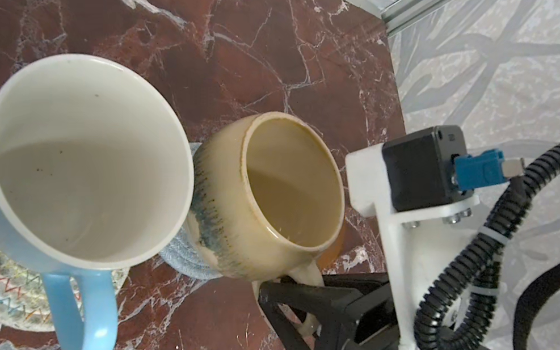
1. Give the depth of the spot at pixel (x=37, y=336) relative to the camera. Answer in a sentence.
Seen from the camera, the spot at pixel (x=37, y=336) lies at a depth of 206 mm.
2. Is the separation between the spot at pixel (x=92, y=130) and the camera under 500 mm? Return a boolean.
True
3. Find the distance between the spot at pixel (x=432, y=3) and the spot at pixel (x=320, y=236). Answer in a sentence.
The straight-line distance between the spot at pixel (x=432, y=3) and the spot at pixel (x=320, y=236) is 533 mm.
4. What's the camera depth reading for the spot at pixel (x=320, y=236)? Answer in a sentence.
The spot at pixel (x=320, y=236) is at a depth of 251 mm.
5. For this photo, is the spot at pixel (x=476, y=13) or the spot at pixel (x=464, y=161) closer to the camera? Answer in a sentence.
Of the two, the spot at pixel (x=476, y=13) and the spot at pixel (x=464, y=161), the one nearest the camera is the spot at pixel (x=464, y=161).
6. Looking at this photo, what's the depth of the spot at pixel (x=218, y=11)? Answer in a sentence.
The spot at pixel (x=218, y=11) lies at roughly 379 mm from the camera.
